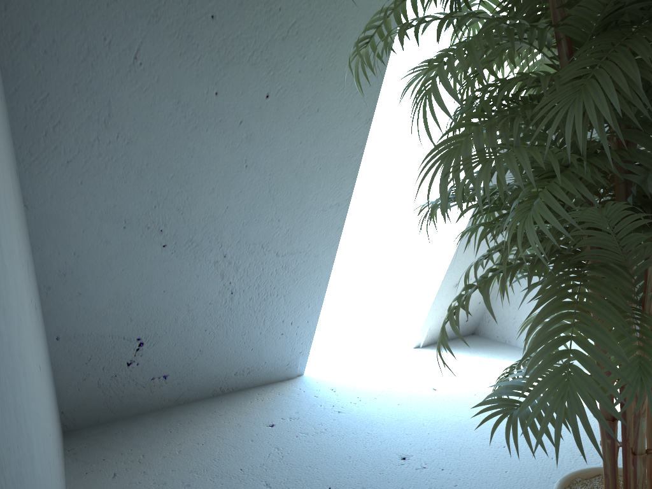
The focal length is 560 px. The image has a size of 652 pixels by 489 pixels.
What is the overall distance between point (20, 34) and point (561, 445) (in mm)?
2024

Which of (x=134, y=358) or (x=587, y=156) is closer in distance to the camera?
(x=587, y=156)

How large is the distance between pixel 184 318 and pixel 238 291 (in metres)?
0.24

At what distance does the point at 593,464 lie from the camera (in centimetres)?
178

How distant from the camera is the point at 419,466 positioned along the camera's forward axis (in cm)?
186

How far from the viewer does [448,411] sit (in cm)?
228

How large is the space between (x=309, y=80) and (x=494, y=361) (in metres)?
1.77

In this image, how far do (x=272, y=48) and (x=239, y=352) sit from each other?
1.39 meters

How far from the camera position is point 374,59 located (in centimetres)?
111

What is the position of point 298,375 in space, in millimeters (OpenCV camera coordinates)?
(-140, 661, 2853)

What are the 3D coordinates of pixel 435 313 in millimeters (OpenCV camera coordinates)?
(582, 368, 3010)

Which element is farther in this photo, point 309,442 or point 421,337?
point 421,337

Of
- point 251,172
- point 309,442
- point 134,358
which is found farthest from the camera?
point 134,358

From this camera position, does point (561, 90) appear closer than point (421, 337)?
Yes

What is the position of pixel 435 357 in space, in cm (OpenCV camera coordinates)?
(58, 59, 297)

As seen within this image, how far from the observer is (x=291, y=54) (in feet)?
5.55

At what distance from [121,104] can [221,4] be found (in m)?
0.39

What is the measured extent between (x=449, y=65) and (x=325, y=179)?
1159 millimetres

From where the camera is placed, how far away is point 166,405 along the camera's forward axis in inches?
101

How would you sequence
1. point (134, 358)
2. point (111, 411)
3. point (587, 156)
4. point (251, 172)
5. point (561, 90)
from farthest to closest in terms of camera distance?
point (111, 411) > point (134, 358) > point (251, 172) > point (587, 156) > point (561, 90)

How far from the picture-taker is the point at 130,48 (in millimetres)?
1491

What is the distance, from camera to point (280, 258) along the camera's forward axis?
2.25 meters

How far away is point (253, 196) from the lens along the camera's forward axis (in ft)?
6.51
